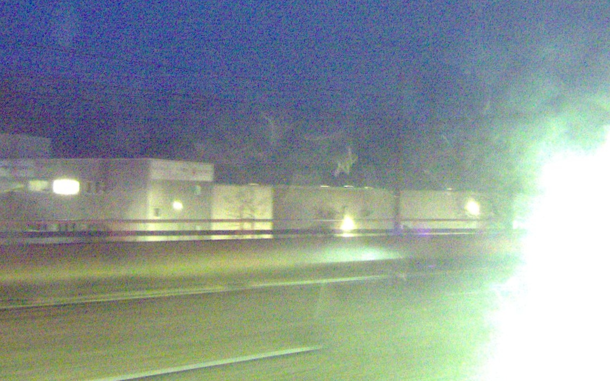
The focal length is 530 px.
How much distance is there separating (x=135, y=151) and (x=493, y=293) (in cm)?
3931

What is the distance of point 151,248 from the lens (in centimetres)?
814

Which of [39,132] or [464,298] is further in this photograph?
[39,132]

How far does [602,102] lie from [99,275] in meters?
23.8

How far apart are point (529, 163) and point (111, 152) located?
115 feet

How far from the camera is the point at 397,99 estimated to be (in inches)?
1380

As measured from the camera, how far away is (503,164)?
50746 mm

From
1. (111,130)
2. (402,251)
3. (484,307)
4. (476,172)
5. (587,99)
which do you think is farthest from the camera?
(476,172)

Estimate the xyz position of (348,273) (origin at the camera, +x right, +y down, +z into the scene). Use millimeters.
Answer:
(813, 1557, 10336)

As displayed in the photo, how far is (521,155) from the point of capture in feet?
155

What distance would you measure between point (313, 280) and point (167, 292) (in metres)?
2.84

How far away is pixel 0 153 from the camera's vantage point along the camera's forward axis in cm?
5659

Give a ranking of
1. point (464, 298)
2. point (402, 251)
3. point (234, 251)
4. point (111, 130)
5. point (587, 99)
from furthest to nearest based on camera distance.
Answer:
1. point (111, 130)
2. point (587, 99)
3. point (402, 251)
4. point (234, 251)
5. point (464, 298)

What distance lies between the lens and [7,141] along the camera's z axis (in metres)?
57.2

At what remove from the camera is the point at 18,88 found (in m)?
12.7

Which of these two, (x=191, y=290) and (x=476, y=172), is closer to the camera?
(x=191, y=290)

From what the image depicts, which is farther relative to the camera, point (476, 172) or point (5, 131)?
point (5, 131)

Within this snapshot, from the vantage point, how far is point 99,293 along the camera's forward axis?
744 cm

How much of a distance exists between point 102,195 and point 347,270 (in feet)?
119

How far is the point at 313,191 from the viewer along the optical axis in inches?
2288

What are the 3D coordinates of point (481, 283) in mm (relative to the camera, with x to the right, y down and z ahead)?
(3150, 1620, 9884)

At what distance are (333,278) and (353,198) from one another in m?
60.3

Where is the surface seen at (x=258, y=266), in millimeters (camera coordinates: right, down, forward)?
(-831, 1291, 9252)
